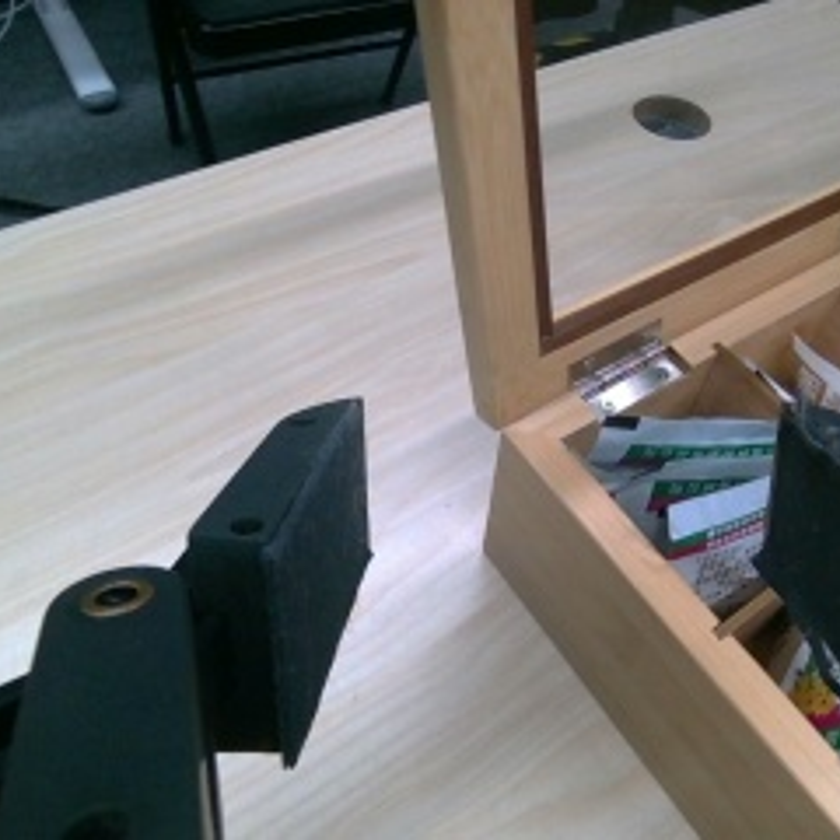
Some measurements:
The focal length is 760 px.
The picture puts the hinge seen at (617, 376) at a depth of 236 millimetres.
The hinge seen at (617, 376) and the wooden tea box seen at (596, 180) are 59 millimetres apart.
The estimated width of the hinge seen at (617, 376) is 17 millimetres.
